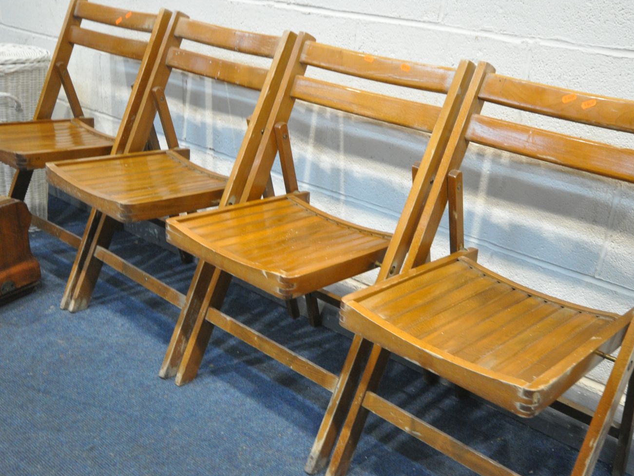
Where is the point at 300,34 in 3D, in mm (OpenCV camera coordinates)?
(-43, -544, 1755)

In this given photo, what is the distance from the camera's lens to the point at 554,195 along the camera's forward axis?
1.60 m

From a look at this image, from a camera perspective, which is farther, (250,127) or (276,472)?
(250,127)

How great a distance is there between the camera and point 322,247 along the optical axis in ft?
5.04

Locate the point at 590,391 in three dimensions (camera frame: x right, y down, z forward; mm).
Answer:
(702, 393, 1627)

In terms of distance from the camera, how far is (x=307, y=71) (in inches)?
80.4

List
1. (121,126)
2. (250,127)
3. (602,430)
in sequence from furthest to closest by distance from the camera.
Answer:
(121,126)
(250,127)
(602,430)

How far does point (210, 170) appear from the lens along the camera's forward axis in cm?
230

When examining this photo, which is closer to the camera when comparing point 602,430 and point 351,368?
point 602,430

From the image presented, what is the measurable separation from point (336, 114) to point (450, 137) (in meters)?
0.60

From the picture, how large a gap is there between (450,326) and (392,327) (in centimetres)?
14

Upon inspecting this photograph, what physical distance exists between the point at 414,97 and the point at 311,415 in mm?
924

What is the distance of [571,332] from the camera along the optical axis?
49.3 inches

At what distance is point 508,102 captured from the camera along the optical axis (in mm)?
1405

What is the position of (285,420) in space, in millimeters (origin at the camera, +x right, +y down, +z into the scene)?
(-79, 468, 1661)

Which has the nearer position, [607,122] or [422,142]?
[607,122]

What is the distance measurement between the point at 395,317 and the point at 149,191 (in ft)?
2.80

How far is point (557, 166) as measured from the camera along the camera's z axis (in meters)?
1.59

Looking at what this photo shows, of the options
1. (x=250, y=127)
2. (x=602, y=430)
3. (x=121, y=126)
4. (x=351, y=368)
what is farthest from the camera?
(x=121, y=126)

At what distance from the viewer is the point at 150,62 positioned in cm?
210

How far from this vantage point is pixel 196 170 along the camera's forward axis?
2033 millimetres

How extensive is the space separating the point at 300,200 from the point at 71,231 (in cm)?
128

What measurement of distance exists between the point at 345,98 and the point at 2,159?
1.13 meters
